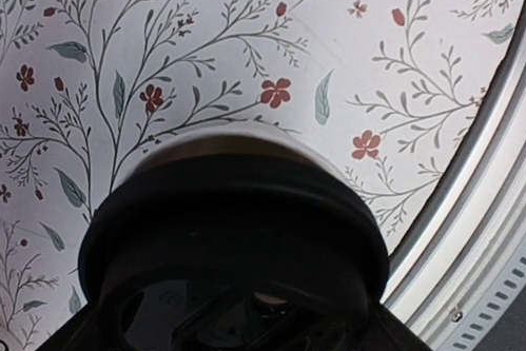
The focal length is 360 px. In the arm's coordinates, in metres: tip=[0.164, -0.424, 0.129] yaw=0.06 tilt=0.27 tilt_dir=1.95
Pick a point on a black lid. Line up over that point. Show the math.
Black lid: at (235, 271)
Going straight down, the gripper lands at: (233, 321)
Gap right in the image ~ 0.003 m
Gap up in the image ~ 0.033 m
Image right, in the arm's axes = (cos(yaw), sin(yaw)) = (cos(0.06), sin(0.06)) = (0.998, 0.060)
Image up, in the arm's axes = (-sin(yaw), cos(yaw)) = (-0.060, 0.998)
Move = gap right * image right + gap up * image up = 0.003 * (0.998, 0.060) + 0.033 * (-0.060, 0.998) = (0.001, 0.033) m
New position = tip + move = (0.164, -0.424) + (0.001, 0.033) = (0.165, -0.391) m
Length of the move = sqrt(0.001**2 + 0.033**2) = 0.033 m
Lined up to begin with (within 0.02 m)? 0.033 >= 0.02, so no
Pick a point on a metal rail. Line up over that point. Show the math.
Metal rail: at (521, 208)
Going straight down, the gripper lands at: (233, 321)
Gap right in the image ~ 0.199 m
Gap up in the image ~ -0.018 m (as if seen from straight overhead; perspective puts the point's pixel above the landing spot)
Image right, in the arm's axes = (cos(yaw), sin(yaw)) = (cos(0.06), sin(0.06)) = (0.998, 0.060)
Image up, in the arm's axes = (-sin(yaw), cos(yaw)) = (-0.060, 0.998)
Move = gap right * image right + gap up * image up = 0.199 * (0.998, 0.060) + (-0.018) * (-0.060, 0.998) = (0.200, -0.006) m
New position = tip + move = (0.164, -0.424) + (0.200, -0.006) = (0.364, -0.430) m
Length of the move = sqrt(0.200**2 + (-0.006)**2) = 0.200 m
Lined up to begin with (within 0.02 m)? 0.200 >= 0.02, so no
